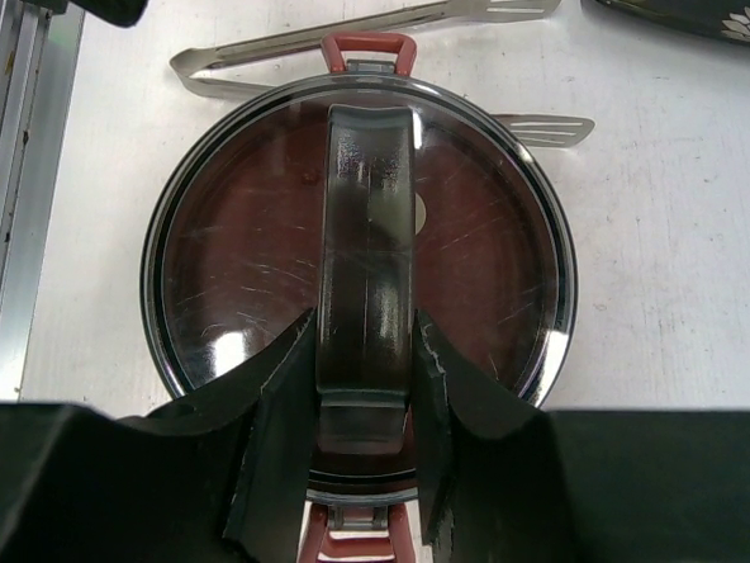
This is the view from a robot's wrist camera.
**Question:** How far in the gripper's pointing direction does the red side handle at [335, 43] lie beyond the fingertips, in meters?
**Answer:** About 0.108 meters.

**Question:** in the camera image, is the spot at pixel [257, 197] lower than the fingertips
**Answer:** No.

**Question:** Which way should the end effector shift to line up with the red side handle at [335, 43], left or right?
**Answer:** From what I can see, left.

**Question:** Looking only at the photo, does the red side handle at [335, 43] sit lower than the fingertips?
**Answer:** No.

